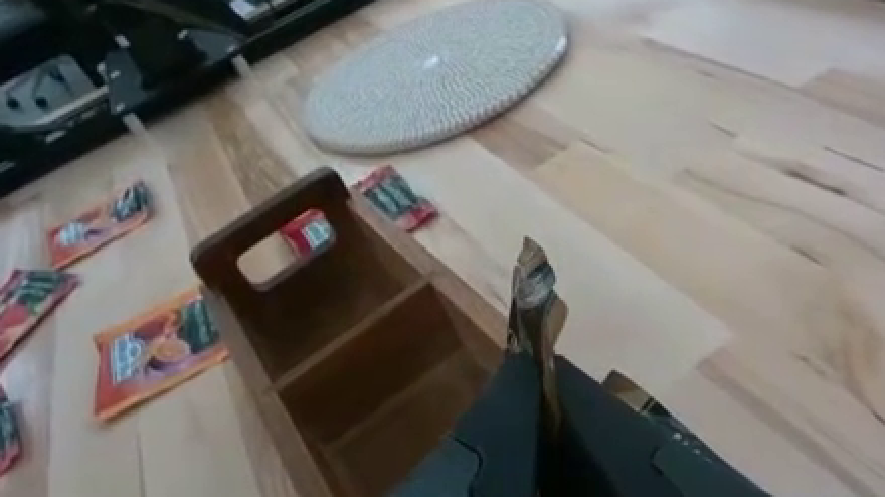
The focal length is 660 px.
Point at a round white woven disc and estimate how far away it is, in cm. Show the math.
Pixel: (441, 75)
Edges: (304, 125), (565, 30)
Apparent size = √((565 − 304)² + (125 − 30)²) = 278 px
Real size ≈ 18.9 cm
Distance from the camera = focal length × real size / apparent size = 660 × 18.9 / 278 = 44.9 cm
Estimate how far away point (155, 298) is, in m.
0.37
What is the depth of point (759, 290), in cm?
24.2
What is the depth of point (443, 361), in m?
0.25
